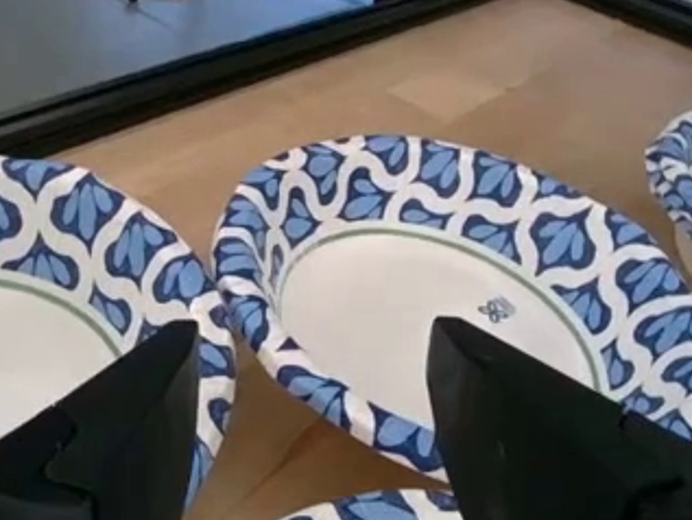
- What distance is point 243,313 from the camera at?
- about 0.222m
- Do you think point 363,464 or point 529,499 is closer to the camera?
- point 529,499
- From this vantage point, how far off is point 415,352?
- about 0.283m
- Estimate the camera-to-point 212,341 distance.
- about 0.214m
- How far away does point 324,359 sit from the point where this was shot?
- about 0.268m
